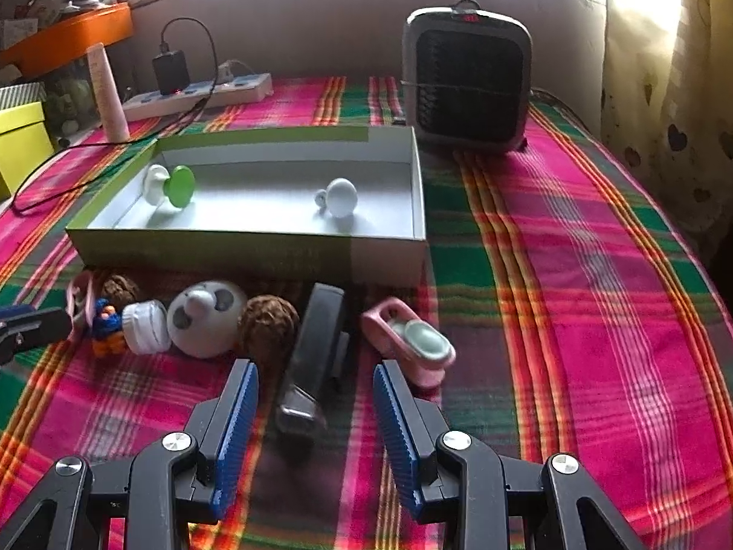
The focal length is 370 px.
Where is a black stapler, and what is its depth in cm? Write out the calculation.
Location: (315, 355)
Edges: (290, 356), (332, 365)
Size in the image = sqrt((332 - 290)^2 + (365 - 356)^2) = 43 px
Actual size ≈ 1.7 cm
Depth = focal length * actual size / size in the image = 370 * 1.7 / 43 = 14.6 cm
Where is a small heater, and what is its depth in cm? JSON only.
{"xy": [466, 77], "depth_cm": 26.3}
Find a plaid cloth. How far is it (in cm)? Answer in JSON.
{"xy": [587, 295], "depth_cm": 18.2}
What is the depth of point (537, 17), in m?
0.442
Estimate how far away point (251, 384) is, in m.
0.109
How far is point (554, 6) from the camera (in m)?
0.419
